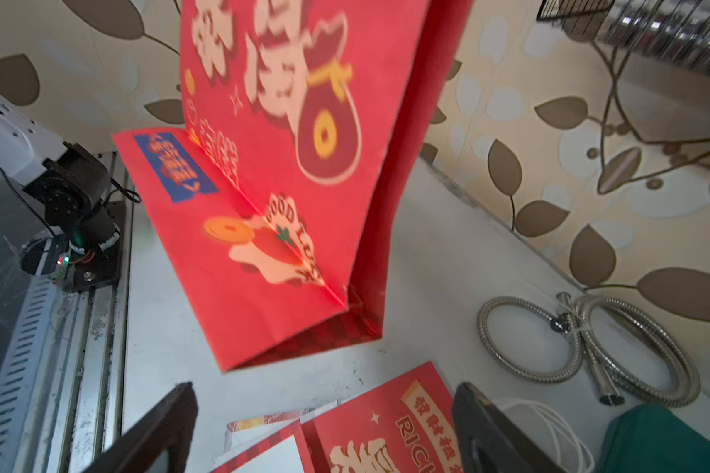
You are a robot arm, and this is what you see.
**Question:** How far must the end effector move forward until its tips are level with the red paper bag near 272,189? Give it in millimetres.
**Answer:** 73

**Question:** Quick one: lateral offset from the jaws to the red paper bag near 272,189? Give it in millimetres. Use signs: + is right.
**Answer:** -27

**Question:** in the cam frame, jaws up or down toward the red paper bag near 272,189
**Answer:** up

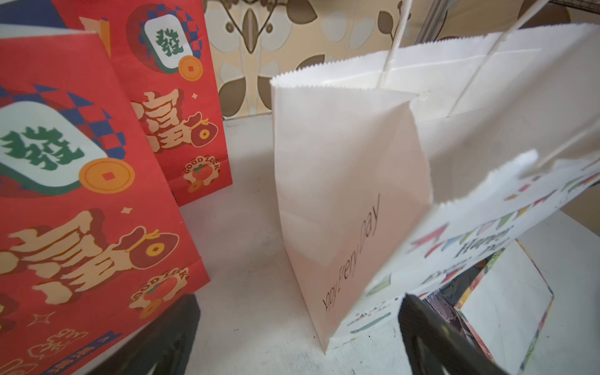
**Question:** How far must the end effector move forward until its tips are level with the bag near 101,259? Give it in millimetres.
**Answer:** 59

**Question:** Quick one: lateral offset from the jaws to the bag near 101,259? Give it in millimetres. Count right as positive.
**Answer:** -154

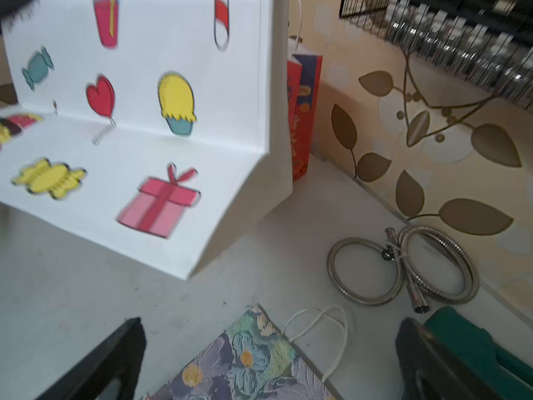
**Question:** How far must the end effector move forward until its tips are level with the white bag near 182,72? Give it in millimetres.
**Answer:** 101

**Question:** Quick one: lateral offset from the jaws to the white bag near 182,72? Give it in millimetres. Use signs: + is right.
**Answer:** -54

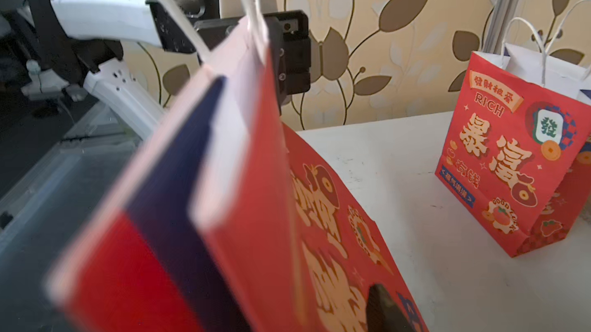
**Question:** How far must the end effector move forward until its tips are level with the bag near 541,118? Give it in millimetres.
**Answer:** 289

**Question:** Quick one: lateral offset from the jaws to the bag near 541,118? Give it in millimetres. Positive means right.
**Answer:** 326

